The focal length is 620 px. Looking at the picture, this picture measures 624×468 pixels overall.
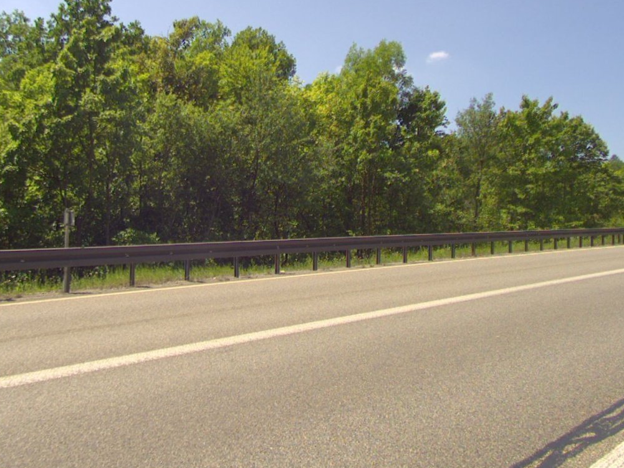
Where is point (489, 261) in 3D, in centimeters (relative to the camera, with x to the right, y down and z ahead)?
(473, 69, 1810)

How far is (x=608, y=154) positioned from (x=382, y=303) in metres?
42.2

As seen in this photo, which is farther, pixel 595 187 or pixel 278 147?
pixel 595 187

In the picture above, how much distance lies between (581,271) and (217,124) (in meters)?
12.3

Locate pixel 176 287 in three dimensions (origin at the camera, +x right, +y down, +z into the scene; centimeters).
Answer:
(-241, 92, 1078)

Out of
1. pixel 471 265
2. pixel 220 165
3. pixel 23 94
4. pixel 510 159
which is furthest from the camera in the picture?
pixel 510 159

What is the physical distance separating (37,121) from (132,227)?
7098mm

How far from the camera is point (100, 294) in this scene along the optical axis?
9.56m

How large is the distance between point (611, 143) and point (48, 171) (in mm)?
39777

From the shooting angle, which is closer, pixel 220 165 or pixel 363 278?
pixel 363 278

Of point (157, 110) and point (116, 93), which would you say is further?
point (157, 110)

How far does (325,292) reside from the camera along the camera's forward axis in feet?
35.1

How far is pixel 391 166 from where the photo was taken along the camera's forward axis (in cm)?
2861

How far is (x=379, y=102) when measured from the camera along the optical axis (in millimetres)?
29281

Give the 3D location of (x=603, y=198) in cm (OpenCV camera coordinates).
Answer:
(1964, -245, 4678)

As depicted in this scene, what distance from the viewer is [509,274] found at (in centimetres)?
1487

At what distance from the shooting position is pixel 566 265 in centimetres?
1728

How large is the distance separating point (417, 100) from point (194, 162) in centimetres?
1560

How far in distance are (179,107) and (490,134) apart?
24236 mm

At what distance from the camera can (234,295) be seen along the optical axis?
33.1ft

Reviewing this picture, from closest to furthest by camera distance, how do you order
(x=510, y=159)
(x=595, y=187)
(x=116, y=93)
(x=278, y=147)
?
1. (x=116, y=93)
2. (x=278, y=147)
3. (x=510, y=159)
4. (x=595, y=187)

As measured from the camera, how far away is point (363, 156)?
93.6ft

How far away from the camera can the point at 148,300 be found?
29.8ft
